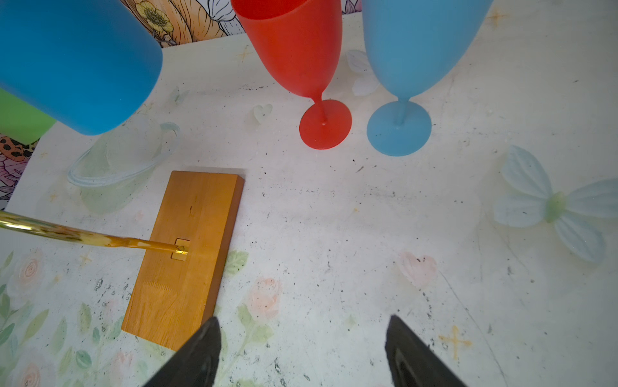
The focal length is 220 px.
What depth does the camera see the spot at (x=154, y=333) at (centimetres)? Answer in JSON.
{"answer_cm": 26.7}
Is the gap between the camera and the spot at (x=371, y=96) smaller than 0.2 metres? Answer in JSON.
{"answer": false}
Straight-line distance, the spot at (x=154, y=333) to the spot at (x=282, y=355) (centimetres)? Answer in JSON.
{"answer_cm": 16.3}
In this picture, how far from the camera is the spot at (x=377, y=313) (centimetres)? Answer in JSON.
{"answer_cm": 22.5}
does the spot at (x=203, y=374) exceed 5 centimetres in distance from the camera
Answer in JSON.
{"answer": true}
